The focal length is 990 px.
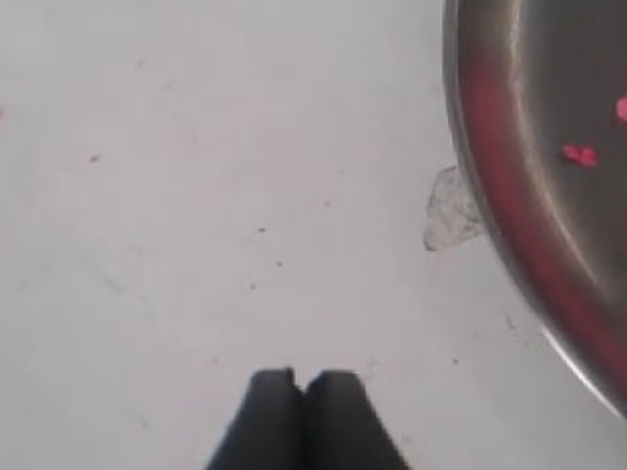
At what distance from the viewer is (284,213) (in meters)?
0.264

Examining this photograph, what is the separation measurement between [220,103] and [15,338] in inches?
3.34

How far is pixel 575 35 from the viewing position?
0.260 metres

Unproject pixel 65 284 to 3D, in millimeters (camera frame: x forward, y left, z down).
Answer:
(269, 67, 13)

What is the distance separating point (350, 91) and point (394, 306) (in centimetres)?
6.2

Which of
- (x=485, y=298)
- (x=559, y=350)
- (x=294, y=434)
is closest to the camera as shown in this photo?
(x=294, y=434)

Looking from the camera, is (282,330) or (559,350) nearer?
(559,350)

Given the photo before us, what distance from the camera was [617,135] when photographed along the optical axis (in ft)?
0.820

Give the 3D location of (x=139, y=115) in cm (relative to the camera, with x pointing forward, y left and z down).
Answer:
(28.1, 5.0, -3.4)

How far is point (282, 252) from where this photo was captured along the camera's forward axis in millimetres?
260

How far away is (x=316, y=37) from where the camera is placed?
0.913 ft

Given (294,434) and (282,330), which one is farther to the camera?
(282,330)

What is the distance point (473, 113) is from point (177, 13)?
97 mm

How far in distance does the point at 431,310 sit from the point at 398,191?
0.033 m

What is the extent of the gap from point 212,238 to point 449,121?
7.0 cm

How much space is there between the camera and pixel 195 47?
11.20 inches

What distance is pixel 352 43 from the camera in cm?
27.6

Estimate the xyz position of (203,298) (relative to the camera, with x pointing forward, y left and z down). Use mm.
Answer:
(260, 29, 17)

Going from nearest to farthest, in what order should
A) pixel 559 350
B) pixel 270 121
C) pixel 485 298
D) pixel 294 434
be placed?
pixel 294 434 < pixel 559 350 < pixel 485 298 < pixel 270 121

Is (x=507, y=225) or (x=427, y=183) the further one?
(x=427, y=183)

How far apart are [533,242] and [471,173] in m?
0.022

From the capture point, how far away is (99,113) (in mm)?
284

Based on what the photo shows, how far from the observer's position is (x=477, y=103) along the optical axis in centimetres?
25.1
